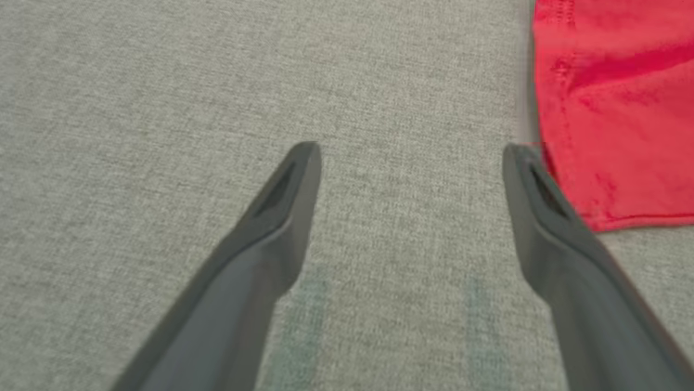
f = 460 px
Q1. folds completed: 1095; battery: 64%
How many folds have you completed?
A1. I have completed 1095 folds.

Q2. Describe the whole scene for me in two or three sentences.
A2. I'm looking at a plain grey surface with a woven texture, and my two dark gripper fingers reach in from the bottom of the view. A piece of red fabric with stitched edges lies at the upper right, running out of view. The rest of the surface looks clear.

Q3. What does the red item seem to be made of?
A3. It seems to be made of fabric.

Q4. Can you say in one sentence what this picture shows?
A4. It shows my two dark gripper fingers open over a grey, woven-looking surface, with part of a red fabric item at the upper right.

Q5. Measure the straight-line distance from the point at pixel column 555, row 108 to the point at column 476, row 118. Measure in centimeters. Roughly is fine. Don't use digits.
A5. three centimetres

